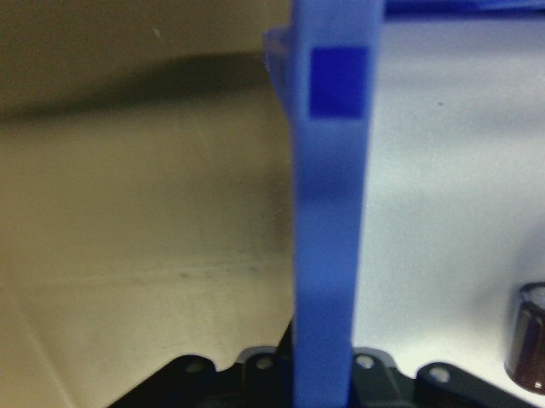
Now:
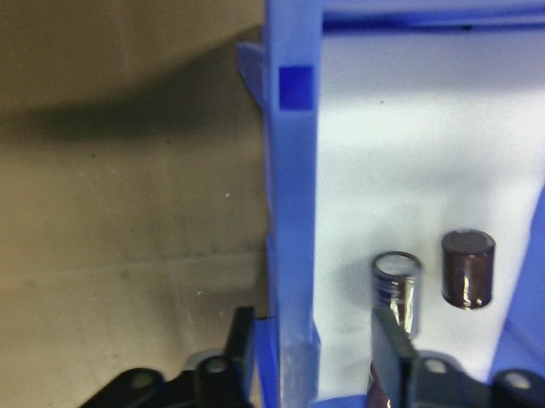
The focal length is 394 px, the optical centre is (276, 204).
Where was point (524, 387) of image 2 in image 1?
on the gripper
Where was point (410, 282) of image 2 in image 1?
moved
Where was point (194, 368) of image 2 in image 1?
on the gripper
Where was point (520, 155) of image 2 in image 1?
out of view
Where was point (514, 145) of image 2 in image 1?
out of view
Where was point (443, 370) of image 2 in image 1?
on the gripper
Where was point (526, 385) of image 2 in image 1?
on the gripper
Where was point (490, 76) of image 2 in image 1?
out of view
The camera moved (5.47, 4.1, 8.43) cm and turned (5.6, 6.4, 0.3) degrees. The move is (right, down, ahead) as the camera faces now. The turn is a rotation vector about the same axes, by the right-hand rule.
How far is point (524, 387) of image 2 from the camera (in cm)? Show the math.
Match in image 1: it moves with the camera, so can't triangulate
Depth by eye: about 9.7 cm
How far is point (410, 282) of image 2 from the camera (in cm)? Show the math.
Match in image 1: it moved, so can't triangulate
Depth by eye: about 24.7 cm
